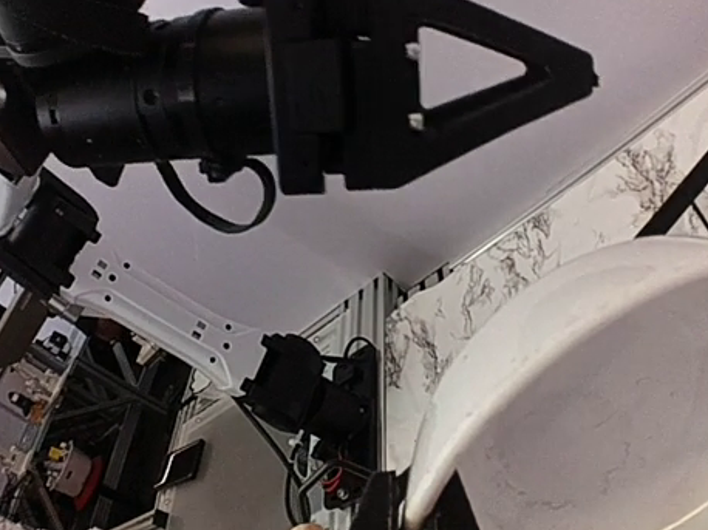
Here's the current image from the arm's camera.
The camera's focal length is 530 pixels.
How much further from the camera does the spot at pixel [17, 393] appear to be than the spot at pixel [631, 201]?
A: 53 centimeters
B: 115 centimeters
C: 249 centimeters
D: 538 centimeters
Answer: C: 249 centimeters
Depth-wise, the spot at pixel [597, 51] or the spot at pixel [112, 353]: which comes first?
A: the spot at pixel [112, 353]
B: the spot at pixel [597, 51]
Answer: B: the spot at pixel [597, 51]
Camera distance of the spot at pixel [484, 291]?
A: 30 centimeters
B: 55 centimeters
Answer: B: 55 centimeters
From the camera, how far is the spot at pixel [524, 523]?
A: 22 centimeters
B: 64 centimeters
C: 13 centimeters
D: 38 centimeters
Answer: C: 13 centimeters
What's the distance to the spot at pixel [648, 36] from the camera position?
A: 27 centimeters
B: 15 centimeters
C: 48 centimeters
Answer: C: 48 centimeters
